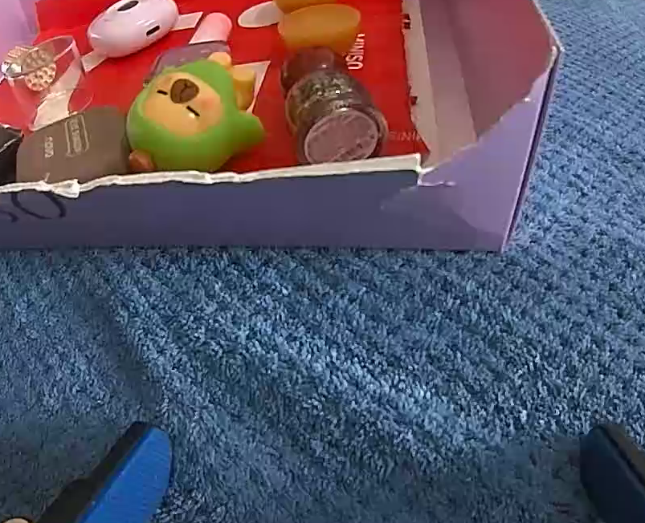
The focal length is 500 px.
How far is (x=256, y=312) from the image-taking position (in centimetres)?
13.5

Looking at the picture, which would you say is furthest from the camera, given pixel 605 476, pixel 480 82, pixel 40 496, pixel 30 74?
pixel 30 74

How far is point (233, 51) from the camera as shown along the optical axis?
23.5 cm

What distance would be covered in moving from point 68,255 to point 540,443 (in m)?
0.156

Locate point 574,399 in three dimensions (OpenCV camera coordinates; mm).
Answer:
(63, 35, 109)

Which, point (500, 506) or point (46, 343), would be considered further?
point (46, 343)

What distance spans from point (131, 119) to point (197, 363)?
8.6 cm

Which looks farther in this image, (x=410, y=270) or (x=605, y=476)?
(x=410, y=270)

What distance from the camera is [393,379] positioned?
0.119 metres

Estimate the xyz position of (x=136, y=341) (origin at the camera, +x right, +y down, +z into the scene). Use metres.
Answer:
(-0.053, 0.022, 0.132)

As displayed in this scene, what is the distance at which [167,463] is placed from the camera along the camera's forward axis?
10.5 centimetres

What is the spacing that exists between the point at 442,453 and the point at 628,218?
10.6 centimetres

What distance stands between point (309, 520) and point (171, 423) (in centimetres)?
4.3

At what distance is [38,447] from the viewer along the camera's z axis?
0.114 meters

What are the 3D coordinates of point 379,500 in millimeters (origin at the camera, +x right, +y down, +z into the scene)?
(12, 53, 101)

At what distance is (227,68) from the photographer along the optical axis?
0.544 ft

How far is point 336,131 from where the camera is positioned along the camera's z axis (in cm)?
15.2

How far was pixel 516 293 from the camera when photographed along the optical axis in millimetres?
131

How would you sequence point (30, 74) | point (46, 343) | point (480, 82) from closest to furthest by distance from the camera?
point (46, 343) < point (480, 82) < point (30, 74)

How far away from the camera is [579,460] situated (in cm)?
9.8

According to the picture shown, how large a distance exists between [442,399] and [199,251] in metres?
0.084

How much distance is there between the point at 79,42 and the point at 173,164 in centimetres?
20.2

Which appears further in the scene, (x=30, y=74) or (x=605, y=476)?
(x=30, y=74)
